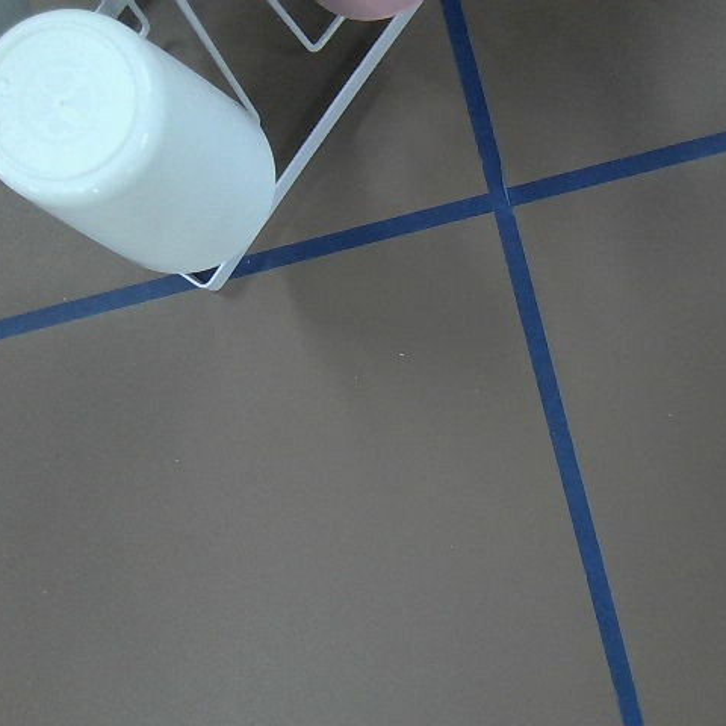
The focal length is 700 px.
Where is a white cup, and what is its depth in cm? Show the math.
Location: (93, 121)
Edges: (69, 223), (176, 63)
Size in the image = √((176 - 69)² + (223 - 63)²) = 192 px
Actual size ≈ 5.7 cm
Depth = focal length × actual size / size in the image = 700 × 5.7 / 192 = 20.8 cm
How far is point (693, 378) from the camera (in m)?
0.34
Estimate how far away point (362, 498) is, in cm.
35.0
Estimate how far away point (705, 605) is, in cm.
34.1
